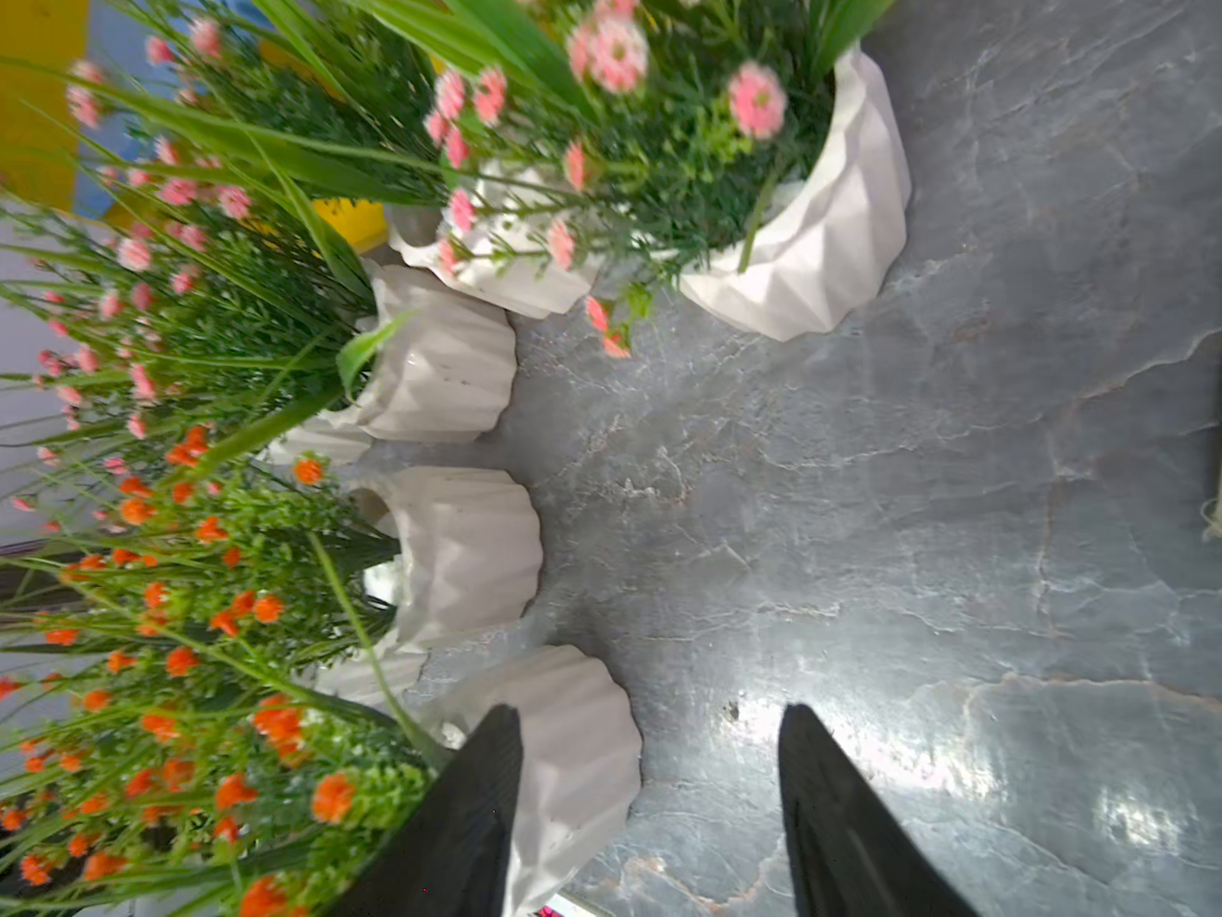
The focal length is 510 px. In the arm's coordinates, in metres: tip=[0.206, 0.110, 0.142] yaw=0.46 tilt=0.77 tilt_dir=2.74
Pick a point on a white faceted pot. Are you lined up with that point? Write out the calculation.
White faceted pot: at (460, 584)
Spot straight below the gripper: (824, 608)
Offset right in the picture ~ -0.155 m
Offset up in the picture ~ 0.002 m
Picture right, in the arm's axes = (cos(yaw), sin(yaw)) = (cos(0.46), sin(0.46)) = (0.896, 0.444)
Picture up, in the arm's axes = (-sin(yaw), cos(yaw)) = (-0.444, 0.896)
Move = offset right * picture right + offset up * picture up = -0.155 * (0.896, 0.444) + 0.002 * (-0.444, 0.896) = (-0.140, -0.067) m
Target = tip + move = (0.206, 0.110) + (-0.140, -0.067) = (0.066, 0.043) m
Length of the move = sqrt((-0.140)**2 + (-0.067)**2) = 0.155 m
Lined up (within 0.02 m)? 0.155 >= 0.02, so no
